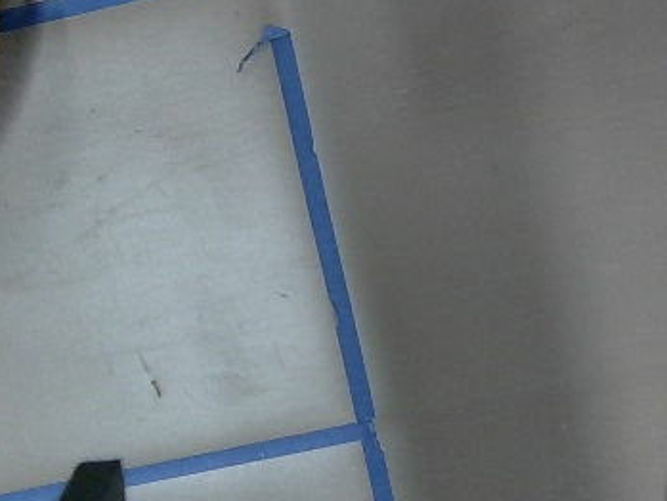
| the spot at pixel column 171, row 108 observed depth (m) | 0.412 |
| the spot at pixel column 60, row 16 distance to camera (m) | 0.400 |
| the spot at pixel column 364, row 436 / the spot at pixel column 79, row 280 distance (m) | 0.161 |
